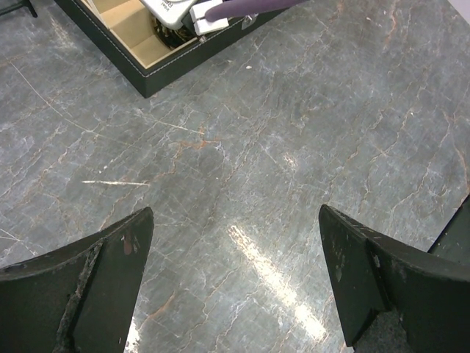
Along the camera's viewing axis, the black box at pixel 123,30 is 13 in out.
